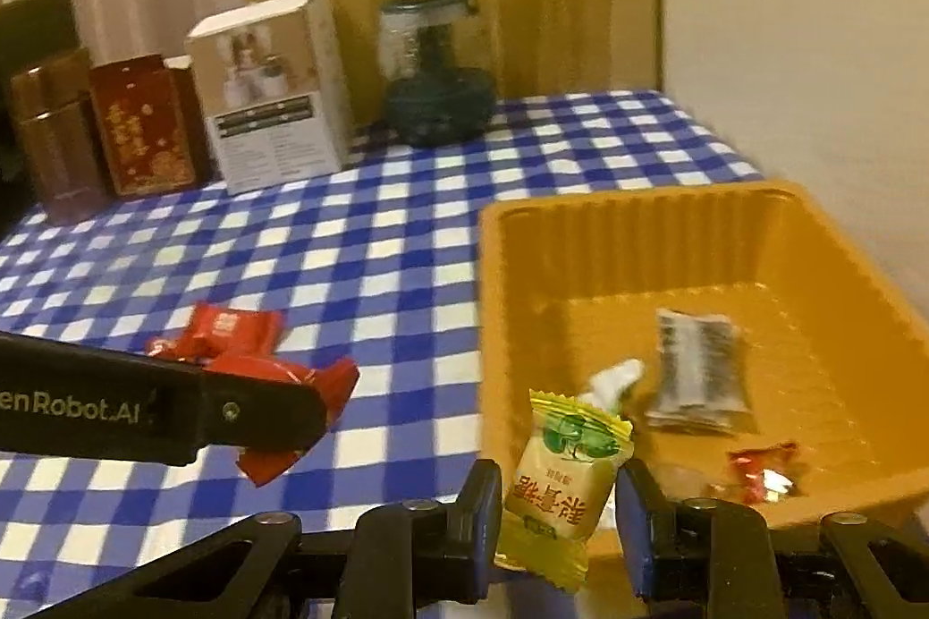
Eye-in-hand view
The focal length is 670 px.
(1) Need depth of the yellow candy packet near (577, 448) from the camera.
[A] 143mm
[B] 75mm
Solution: A
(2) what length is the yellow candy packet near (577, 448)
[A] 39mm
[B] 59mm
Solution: A
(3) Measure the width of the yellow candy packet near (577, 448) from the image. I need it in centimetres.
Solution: 2.0cm
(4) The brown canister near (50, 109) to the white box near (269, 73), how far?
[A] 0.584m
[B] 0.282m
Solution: B
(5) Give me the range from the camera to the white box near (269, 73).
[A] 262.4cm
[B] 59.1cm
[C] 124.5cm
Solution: B
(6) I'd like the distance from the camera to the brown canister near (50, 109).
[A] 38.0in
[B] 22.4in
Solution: B
